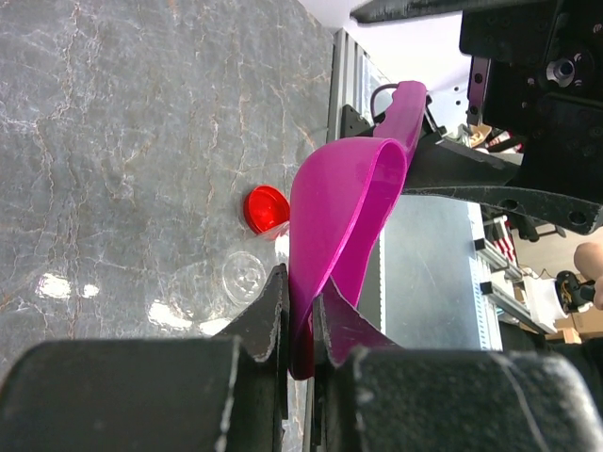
You're trying to reach the pink scoop at pixel (346, 190). Move left or right? Answer in JSON.
=> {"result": "right"}
Tell me the along-axis distance from the gripper's tips to the red round lid at pixel (267, 209). In inches, please. Answer in JSON.
=> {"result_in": 8.5}
Compared with the jaws, is the red round lid at pixel (267, 209) on the left or the right? Answer in JSON.
=> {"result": "left"}
Tool tip moves 1in along its heading. Still short of the pink scoop at pixel (346, 190) afterwards? Answer in JSON.
=> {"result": false}
